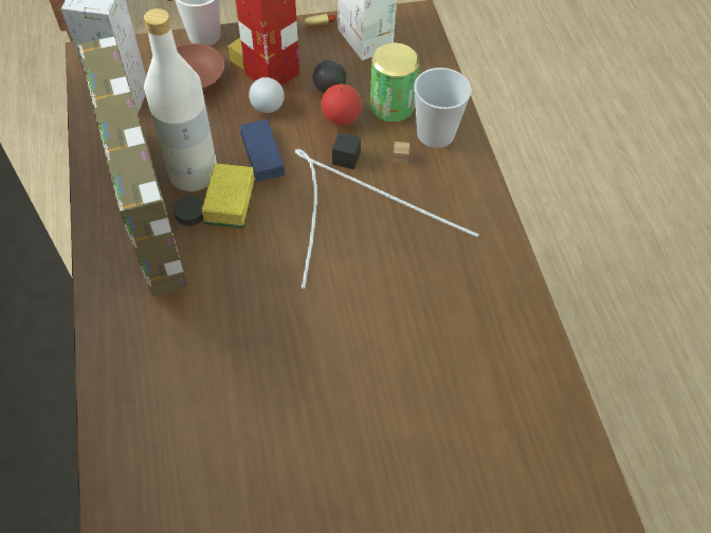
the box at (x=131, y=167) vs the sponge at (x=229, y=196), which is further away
sponge
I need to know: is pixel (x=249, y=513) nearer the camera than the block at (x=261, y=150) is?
Yep.
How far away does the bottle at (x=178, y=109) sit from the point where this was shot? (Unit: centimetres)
108.0
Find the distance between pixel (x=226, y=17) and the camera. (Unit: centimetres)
281.4
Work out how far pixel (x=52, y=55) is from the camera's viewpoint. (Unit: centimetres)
269.1
